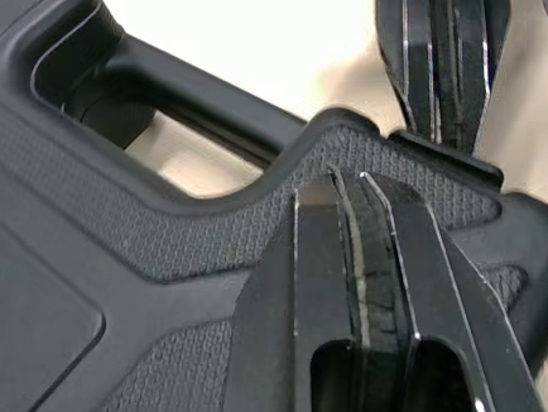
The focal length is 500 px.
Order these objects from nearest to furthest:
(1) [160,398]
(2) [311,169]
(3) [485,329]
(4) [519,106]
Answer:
1. (3) [485,329]
2. (1) [160,398]
3. (2) [311,169]
4. (4) [519,106]

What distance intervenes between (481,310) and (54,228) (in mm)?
94

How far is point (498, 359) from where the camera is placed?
55 mm

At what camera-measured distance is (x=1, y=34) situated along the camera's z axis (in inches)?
6.09

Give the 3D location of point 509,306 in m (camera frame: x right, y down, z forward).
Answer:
(0.039, 0.017, 0.079)

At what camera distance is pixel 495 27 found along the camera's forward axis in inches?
4.96

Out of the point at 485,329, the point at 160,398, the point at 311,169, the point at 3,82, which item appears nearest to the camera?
the point at 485,329

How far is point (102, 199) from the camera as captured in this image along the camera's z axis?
4.65 inches

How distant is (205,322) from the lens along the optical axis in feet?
0.31

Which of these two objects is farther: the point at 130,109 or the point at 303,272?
the point at 130,109

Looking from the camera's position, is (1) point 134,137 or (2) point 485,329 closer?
(2) point 485,329

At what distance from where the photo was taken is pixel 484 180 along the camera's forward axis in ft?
0.36

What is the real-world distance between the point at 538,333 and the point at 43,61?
148mm

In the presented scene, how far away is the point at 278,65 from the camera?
0.22 meters

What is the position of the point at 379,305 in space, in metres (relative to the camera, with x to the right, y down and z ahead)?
(0.013, 0.012, 0.060)

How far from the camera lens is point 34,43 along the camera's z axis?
15.2 cm

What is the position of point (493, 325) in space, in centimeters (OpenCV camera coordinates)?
(2.7, 1.5, 5.8)

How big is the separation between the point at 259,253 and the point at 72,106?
0.10 m

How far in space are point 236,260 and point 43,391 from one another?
4.2cm

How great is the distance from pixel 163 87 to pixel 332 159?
0.268 ft

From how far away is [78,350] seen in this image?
0.320 ft

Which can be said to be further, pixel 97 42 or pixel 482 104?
pixel 97 42

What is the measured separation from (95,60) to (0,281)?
8.3cm
